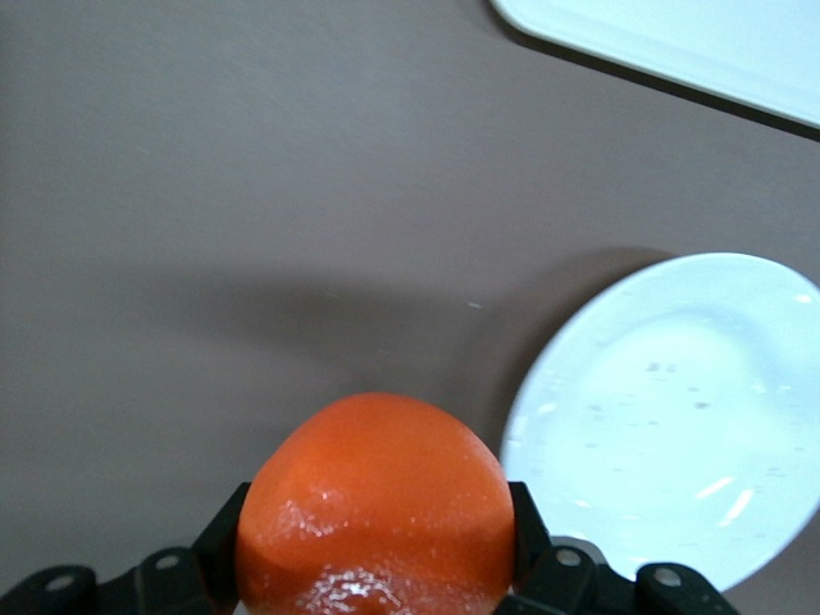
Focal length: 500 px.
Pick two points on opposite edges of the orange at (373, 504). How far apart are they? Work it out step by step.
True size ≈ 6.6 cm
Opposite edges: (244, 504), (511, 504)
Size in pixels = 511 - 244 = 267 px
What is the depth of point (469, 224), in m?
0.255
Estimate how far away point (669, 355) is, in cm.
28.4
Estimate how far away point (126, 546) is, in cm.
25.9
